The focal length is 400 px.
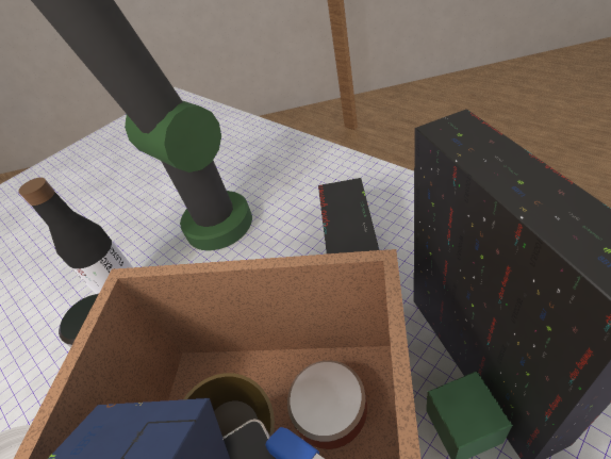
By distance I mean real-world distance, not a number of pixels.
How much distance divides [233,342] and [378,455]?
0.696 feet

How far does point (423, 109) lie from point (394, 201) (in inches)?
79.65

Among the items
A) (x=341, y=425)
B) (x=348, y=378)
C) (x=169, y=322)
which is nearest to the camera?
(x=341, y=425)

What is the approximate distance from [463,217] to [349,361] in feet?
0.826

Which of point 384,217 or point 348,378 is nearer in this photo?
point 348,378

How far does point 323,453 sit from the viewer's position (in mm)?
423

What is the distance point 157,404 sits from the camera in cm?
31.0

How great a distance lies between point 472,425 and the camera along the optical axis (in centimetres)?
36.5

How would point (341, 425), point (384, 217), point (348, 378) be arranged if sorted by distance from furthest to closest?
1. point (384, 217)
2. point (348, 378)
3. point (341, 425)

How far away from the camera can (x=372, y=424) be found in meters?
0.432

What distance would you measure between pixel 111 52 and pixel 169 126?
101mm

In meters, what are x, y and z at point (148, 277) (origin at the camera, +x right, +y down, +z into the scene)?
(-0.162, 0.049, 0.417)

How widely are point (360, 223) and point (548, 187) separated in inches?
11.65

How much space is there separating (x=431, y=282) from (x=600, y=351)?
0.713 ft

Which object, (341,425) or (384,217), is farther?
(384,217)

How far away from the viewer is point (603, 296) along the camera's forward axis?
0.671 ft

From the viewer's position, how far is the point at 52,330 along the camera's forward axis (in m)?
0.614

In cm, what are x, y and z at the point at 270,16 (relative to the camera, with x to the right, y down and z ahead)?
(-20.4, -126.6, 234.5)

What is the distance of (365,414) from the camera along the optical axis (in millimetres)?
426

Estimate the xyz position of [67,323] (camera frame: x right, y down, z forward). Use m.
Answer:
(-0.266, 0.105, 0.456)

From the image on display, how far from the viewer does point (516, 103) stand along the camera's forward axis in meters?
2.318

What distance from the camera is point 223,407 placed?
1.412ft
